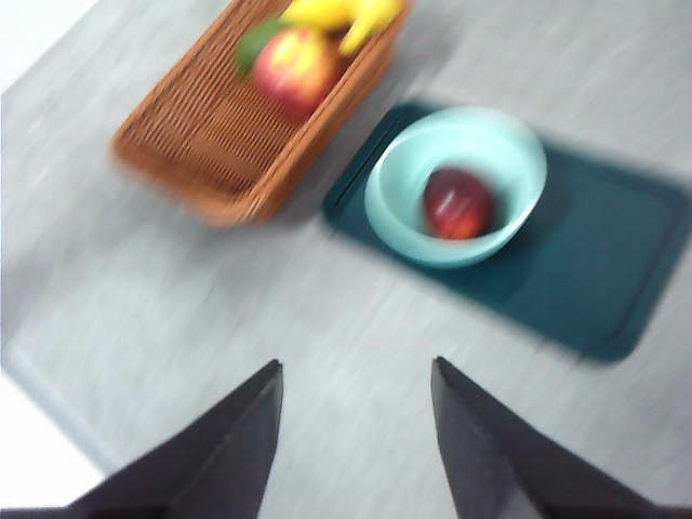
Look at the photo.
**Question:** Distance of the surface at (142, 186) from the lens?
**Answer:** roughly 51.6 cm

**Question:** In this picture, how far from the camera is the surface at (462, 79)?
**Answer:** roughly 46.6 cm

**Question:** Depth to the surface at (497, 190), please.
**Answer:** roughly 38.3 cm

